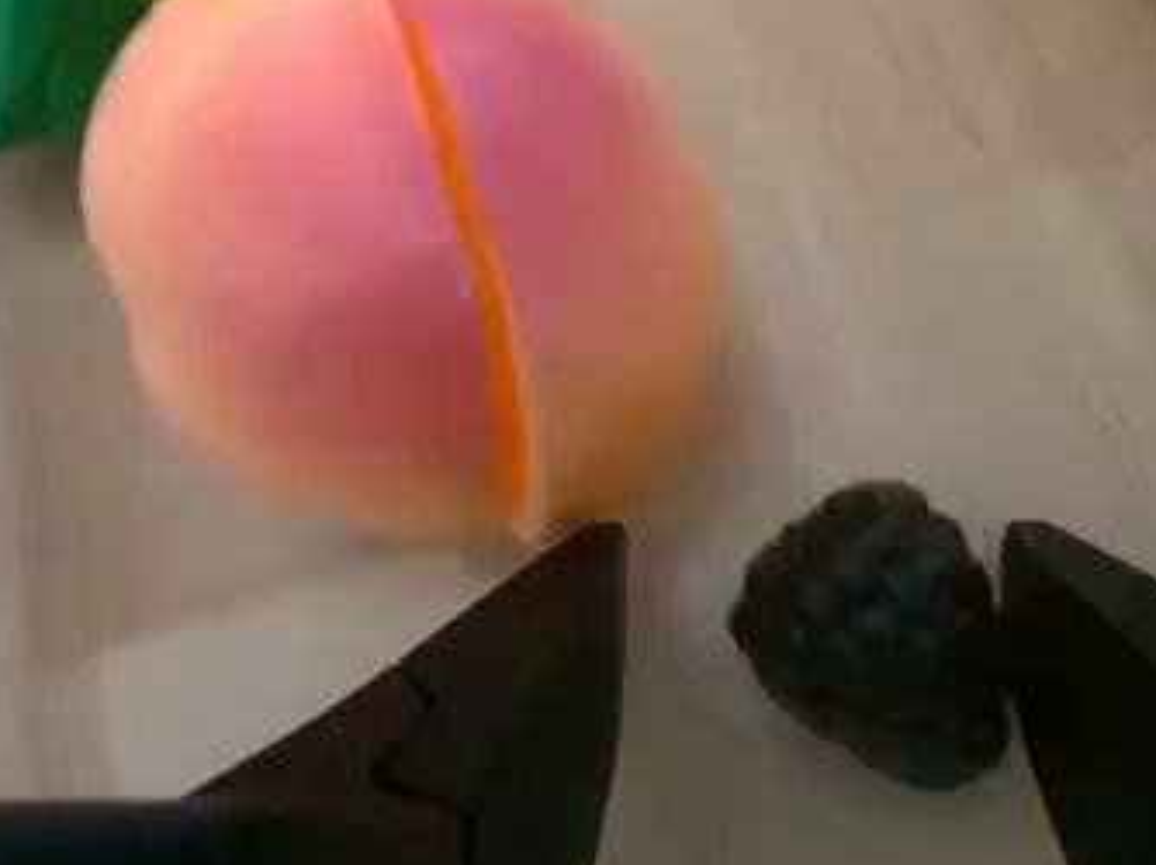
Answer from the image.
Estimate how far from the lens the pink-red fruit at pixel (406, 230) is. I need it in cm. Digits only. 8.3
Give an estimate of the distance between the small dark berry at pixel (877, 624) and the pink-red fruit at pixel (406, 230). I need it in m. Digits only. 0.051
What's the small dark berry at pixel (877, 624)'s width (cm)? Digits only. 2.1
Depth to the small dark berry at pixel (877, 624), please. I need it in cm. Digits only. 9.7
